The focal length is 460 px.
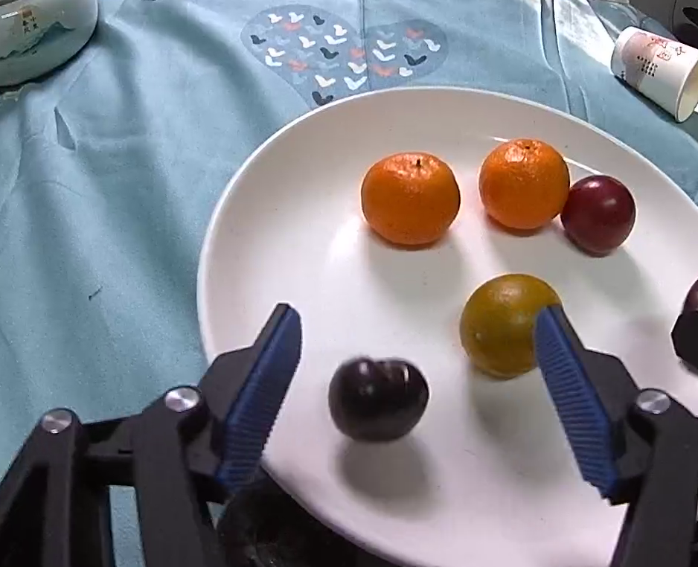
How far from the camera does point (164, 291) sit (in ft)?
0.638

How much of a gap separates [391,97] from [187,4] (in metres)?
0.243

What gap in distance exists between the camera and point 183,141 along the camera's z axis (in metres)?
0.248

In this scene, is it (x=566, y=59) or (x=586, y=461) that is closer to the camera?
(x=586, y=461)

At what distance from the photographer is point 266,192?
0.200 meters

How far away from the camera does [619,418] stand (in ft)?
0.231

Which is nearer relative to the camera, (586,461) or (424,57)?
(586,461)

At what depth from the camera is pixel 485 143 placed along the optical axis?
0.252 m

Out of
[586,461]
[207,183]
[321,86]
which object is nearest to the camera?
[586,461]

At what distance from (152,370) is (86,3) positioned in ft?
1.040

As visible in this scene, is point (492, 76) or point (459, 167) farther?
point (492, 76)

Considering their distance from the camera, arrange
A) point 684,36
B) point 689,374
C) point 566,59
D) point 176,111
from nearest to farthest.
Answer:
point 689,374 < point 176,111 < point 566,59 < point 684,36

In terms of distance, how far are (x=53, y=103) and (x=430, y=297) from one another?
0.954 ft

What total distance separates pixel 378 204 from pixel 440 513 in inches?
5.05

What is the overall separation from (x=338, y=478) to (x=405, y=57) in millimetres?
307

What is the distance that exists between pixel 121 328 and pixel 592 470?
181 millimetres

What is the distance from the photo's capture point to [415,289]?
0.200m

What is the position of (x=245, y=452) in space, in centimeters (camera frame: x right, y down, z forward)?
(-2.0, 3.3, 8.3)

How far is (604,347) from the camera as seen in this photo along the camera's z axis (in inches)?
7.26

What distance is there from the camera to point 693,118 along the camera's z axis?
1.033 feet

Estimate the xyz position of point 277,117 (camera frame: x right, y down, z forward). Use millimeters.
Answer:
(-47, -102, 271)

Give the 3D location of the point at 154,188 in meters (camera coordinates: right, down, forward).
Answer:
(-0.105, -0.046, 0.225)

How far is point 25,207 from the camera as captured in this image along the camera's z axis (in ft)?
0.693
